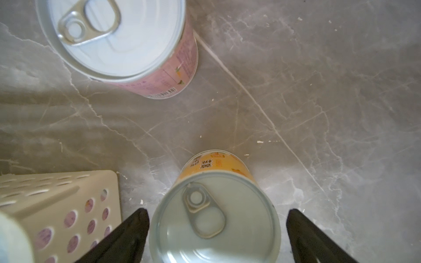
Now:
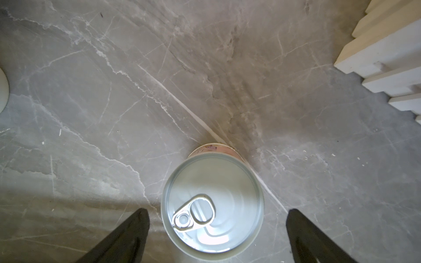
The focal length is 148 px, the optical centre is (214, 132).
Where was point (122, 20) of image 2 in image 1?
out of view
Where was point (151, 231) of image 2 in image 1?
[85, 128]
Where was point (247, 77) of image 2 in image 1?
out of view
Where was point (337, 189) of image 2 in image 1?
[306, 61]
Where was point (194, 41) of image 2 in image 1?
out of view
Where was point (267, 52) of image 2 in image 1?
out of view
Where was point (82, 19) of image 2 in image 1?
out of view
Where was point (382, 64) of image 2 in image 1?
out of view
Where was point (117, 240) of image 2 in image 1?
on the gripper
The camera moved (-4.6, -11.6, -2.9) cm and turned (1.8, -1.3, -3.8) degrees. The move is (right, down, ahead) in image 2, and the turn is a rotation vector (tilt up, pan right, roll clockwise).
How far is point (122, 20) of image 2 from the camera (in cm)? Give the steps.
Same point in image 1: out of view, so can't triangulate
Depth by eye ~ 16.6 cm
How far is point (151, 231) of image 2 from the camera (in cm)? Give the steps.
Same point in image 1: (85, 128)
Lens distortion: small, but non-square pixels can throw off triangulation
Depth by eye ~ 17.3 cm
